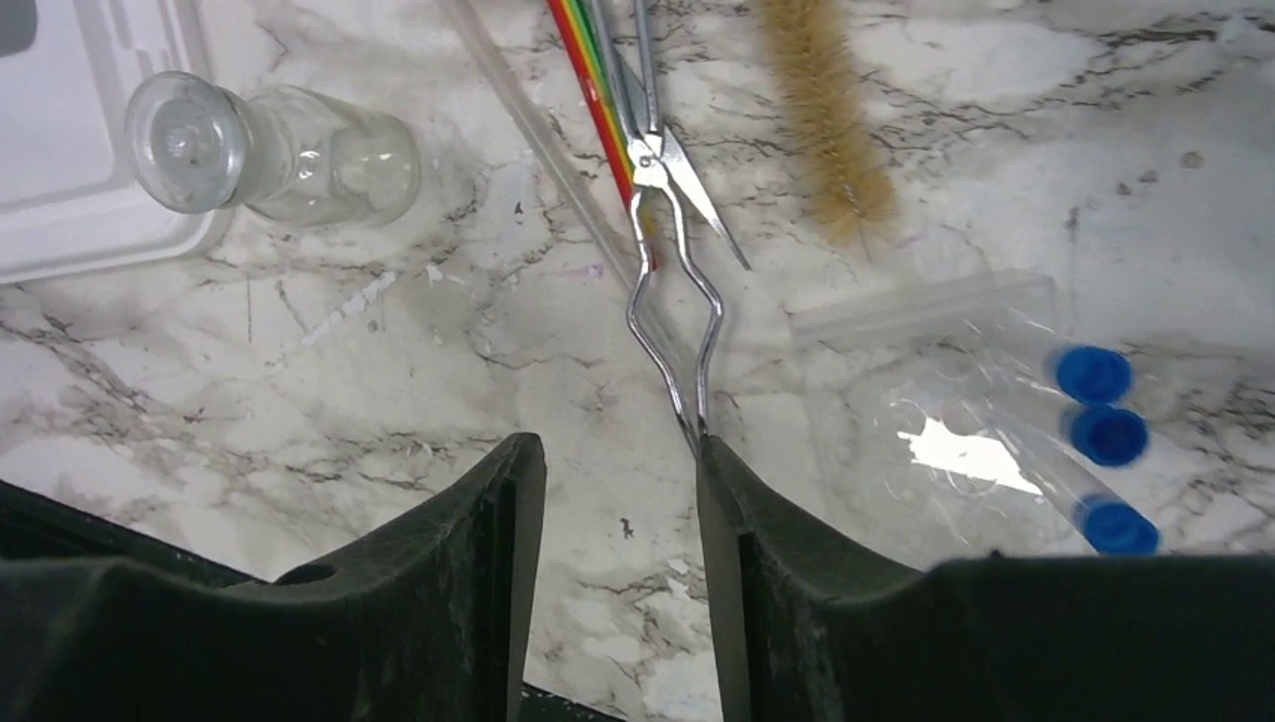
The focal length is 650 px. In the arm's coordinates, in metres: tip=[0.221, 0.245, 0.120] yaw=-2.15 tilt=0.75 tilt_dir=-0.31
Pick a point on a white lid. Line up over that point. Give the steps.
White lid: pixel (81, 218)
Spot straight below the gripper: (695, 371)
Offset right in the image ≈ -0.274 m
Offset up in the image ≈ 0.065 m
Image right, in the arm's axes = (cos(yaw), sin(yaw)) = (cos(-2.15), sin(-2.15)) = (-0.547, -0.837)
Image up, in the arm's axes = (-sin(yaw), cos(yaw)) = (0.837, -0.547)
Move = offset right × image right + offset up × image up = -0.274 × (-0.547, -0.837) + 0.065 × (0.837, -0.547) = (0.204, 0.194) m
Goal = tip + move = (0.221, 0.245) + (0.204, 0.194) = (0.425, 0.439) m
Length of the move = √(0.204² + 0.194²) = 0.282 m
Lined up to begin with (within 0.02 m)? 0.282 ≥ 0.02, so no
